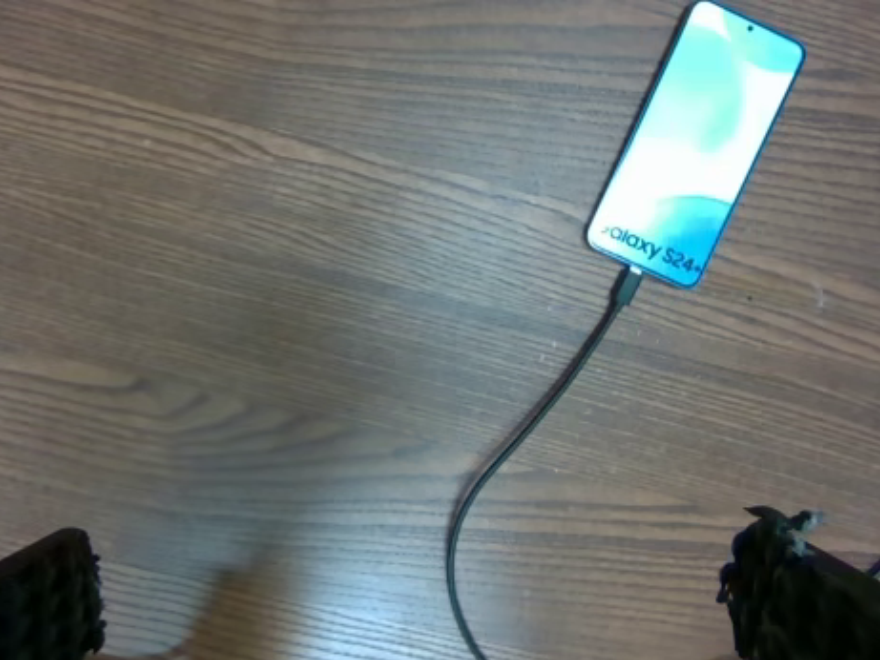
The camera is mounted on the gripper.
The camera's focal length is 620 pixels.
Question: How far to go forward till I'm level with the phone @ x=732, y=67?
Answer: Around 32.6 cm.

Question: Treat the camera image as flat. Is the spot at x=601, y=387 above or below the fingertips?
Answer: Above.

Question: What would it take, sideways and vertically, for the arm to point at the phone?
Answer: Right: 19.7 cm and up: 6.0 cm.

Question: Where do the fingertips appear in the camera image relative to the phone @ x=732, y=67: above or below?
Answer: Below.

